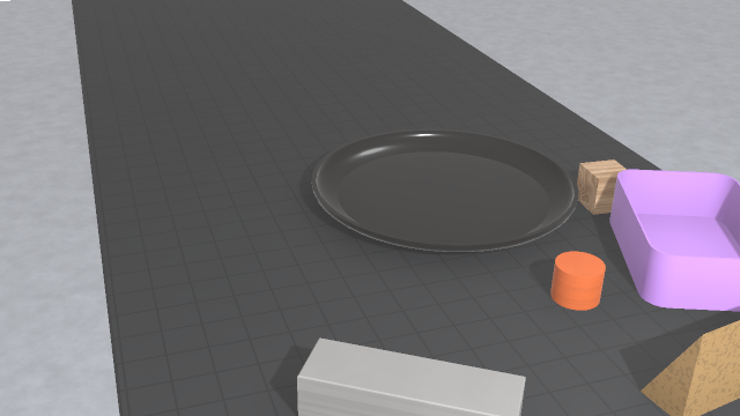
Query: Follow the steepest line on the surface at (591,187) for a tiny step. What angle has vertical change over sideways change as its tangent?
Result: 89°
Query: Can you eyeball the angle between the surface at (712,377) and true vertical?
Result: 0°
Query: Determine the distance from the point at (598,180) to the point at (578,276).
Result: 15 centimetres
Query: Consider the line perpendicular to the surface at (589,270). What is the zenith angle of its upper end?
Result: 1°
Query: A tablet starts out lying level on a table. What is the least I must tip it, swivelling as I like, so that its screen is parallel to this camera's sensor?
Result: 62°
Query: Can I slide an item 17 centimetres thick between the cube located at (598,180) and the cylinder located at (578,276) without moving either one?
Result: No
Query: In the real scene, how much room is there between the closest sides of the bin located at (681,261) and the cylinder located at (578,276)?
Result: 3 centimetres
